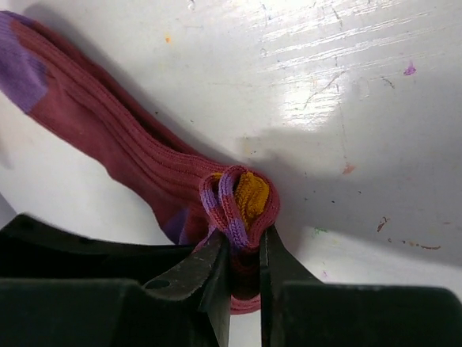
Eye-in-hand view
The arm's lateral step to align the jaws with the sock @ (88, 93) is 8.6 cm left.
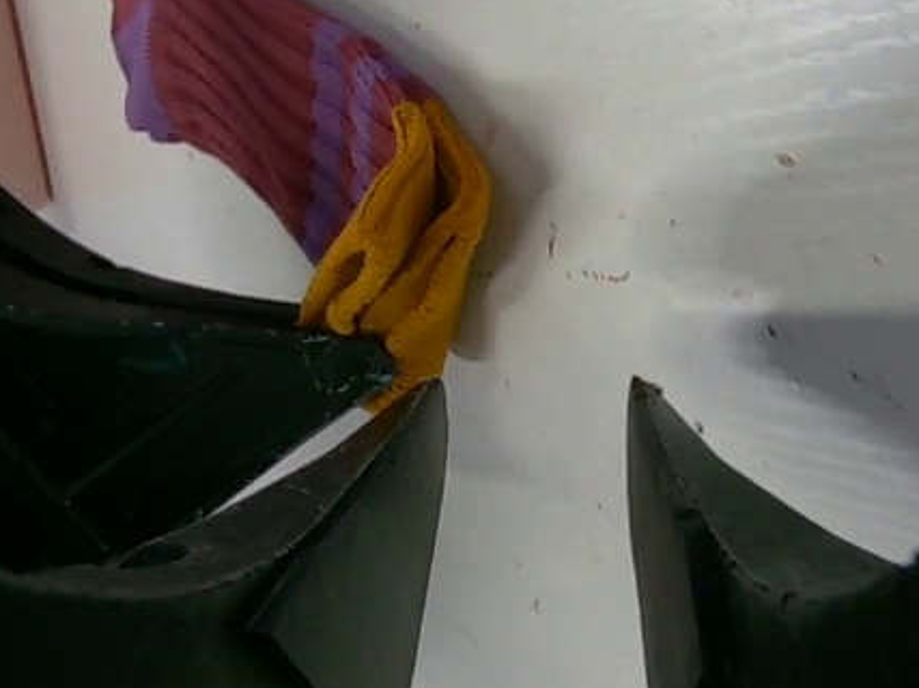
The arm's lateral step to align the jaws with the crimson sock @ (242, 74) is 8.7 cm left.
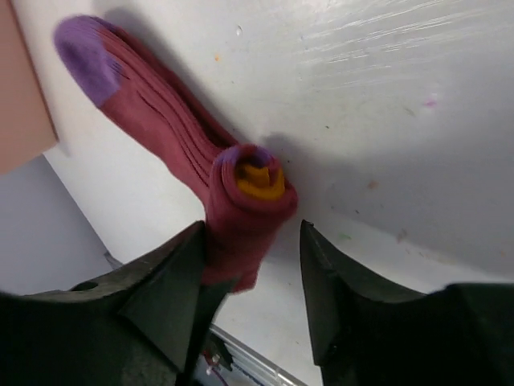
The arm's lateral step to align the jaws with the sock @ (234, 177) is 0.7 cm left.
